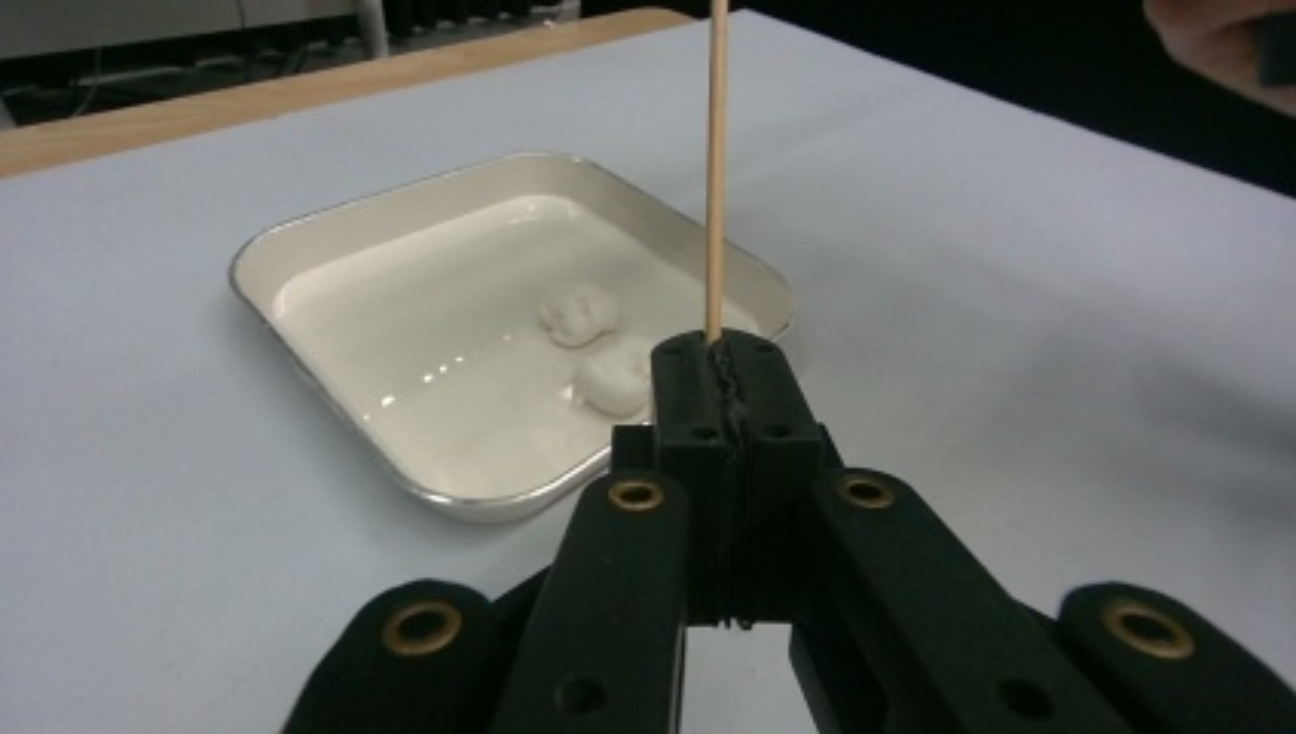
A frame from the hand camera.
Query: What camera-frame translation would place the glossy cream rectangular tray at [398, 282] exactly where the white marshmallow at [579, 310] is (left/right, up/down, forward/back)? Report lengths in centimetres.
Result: right: 6.8, down: 1.1, back: 1.4
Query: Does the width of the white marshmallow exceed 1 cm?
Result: yes
